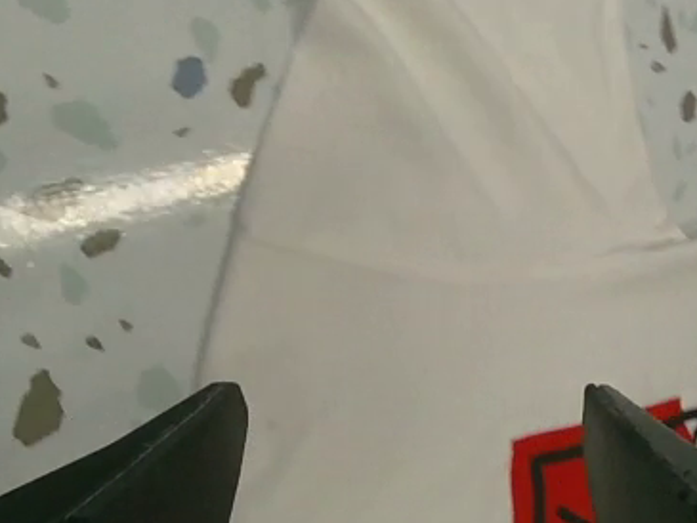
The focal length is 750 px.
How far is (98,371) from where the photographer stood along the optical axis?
0.894 feet

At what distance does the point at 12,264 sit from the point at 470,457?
0.207 metres

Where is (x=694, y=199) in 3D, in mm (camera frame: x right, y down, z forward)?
(203, -37, 416)

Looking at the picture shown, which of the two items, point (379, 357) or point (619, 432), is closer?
point (619, 432)

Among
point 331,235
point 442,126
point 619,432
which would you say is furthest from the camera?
point 442,126

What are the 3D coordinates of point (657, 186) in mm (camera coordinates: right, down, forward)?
(175, -43, 402)

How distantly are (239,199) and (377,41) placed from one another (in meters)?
0.092

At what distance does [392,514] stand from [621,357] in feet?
0.510

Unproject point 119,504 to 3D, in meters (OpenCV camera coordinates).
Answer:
(-0.028, 0.030, 0.094)

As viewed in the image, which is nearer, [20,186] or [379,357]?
[20,186]

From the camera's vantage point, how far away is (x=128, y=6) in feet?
0.907

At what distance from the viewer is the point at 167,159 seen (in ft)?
0.928

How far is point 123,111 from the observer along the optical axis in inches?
10.86

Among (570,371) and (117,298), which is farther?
(570,371)

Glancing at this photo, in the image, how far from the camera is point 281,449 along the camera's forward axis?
0.992 feet

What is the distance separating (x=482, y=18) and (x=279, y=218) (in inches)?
5.48

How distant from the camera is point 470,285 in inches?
13.52

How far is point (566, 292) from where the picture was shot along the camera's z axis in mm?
370

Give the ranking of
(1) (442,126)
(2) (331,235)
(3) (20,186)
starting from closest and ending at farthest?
1. (3) (20,186)
2. (2) (331,235)
3. (1) (442,126)

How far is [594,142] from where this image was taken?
37.8 centimetres

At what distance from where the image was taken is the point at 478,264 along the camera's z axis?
345 mm

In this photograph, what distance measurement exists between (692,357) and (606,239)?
0.332 ft

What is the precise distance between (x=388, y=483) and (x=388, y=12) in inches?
8.05
